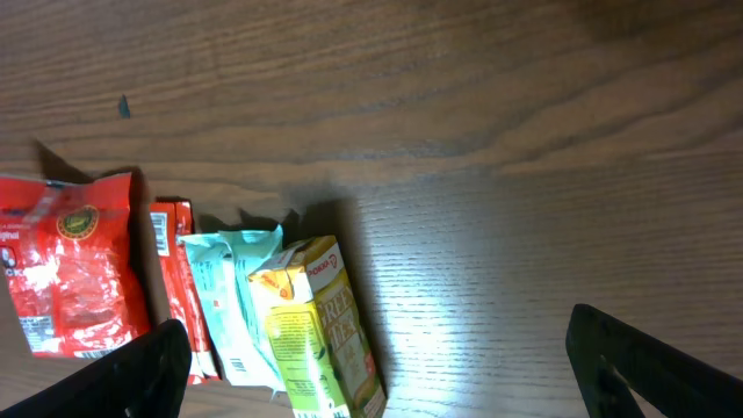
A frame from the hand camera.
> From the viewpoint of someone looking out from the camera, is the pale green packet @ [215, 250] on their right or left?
Left.
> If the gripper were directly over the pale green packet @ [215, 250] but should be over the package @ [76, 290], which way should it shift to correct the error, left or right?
Left.
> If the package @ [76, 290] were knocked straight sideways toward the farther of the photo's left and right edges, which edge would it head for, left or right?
Right.
